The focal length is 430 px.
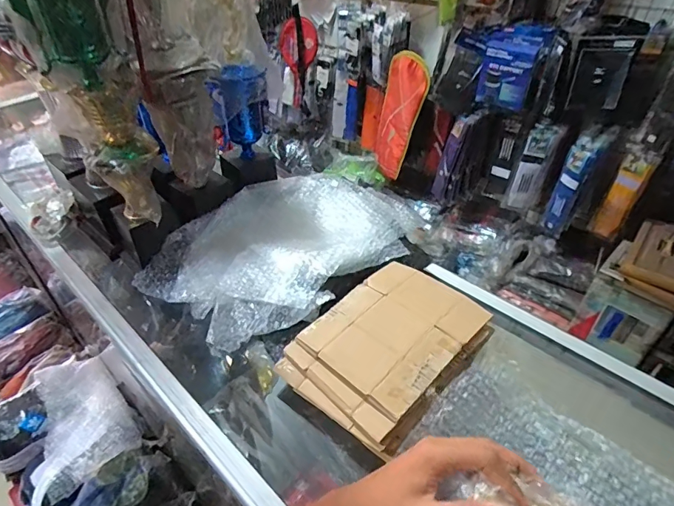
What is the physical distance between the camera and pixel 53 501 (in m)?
0.931

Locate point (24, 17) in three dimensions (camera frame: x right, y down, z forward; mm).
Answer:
(-361, -272, 476)

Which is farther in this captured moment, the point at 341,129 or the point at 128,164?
the point at 341,129

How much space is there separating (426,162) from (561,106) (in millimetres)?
628

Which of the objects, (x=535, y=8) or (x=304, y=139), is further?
(x=304, y=139)

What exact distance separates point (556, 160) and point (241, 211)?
1.565 meters

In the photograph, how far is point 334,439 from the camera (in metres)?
0.609

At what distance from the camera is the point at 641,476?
45.4 cm

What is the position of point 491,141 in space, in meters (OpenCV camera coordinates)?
(0.666, -0.483, 1.887)

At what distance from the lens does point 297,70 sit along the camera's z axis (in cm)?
240.6

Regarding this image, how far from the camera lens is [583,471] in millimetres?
453

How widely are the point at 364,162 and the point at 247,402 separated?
184.9cm

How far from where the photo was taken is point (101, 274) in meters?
0.906

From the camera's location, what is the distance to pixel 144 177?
0.600m

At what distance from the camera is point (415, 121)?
1.944 metres

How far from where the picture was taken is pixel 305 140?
2696 mm

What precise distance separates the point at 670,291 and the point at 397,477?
1467 mm

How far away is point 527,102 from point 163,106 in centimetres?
159.8

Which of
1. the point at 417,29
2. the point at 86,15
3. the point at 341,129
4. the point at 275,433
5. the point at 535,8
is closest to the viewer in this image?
the point at 86,15

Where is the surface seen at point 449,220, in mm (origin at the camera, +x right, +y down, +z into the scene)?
(554, -159, 2140)

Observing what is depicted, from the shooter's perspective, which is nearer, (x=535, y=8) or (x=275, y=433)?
(x=275, y=433)

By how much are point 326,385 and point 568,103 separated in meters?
1.582

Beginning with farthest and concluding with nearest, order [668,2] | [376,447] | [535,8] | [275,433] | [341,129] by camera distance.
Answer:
[341,129]
[535,8]
[668,2]
[275,433]
[376,447]
